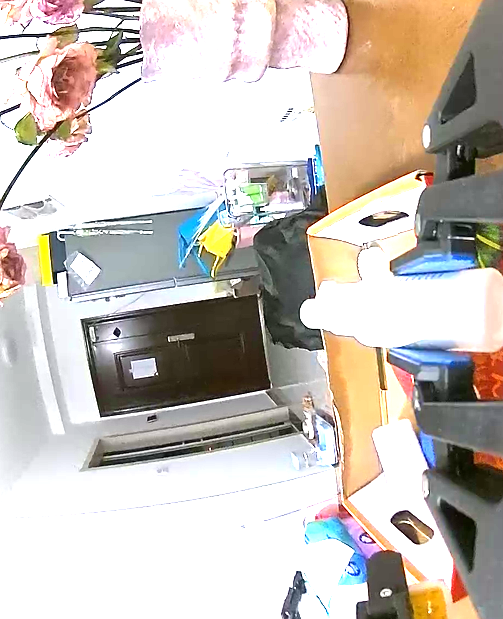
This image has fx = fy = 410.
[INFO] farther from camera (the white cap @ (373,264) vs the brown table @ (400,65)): the white cap
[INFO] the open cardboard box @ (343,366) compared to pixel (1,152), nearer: the open cardboard box @ (343,366)
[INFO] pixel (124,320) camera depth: 4.528 m
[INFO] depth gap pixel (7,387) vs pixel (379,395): 2.838 m
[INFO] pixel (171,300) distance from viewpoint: 4.620 m
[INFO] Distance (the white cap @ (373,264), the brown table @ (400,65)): 0.207 m
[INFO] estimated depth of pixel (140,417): 4.494 m
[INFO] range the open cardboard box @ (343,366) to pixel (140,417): 4.448 m
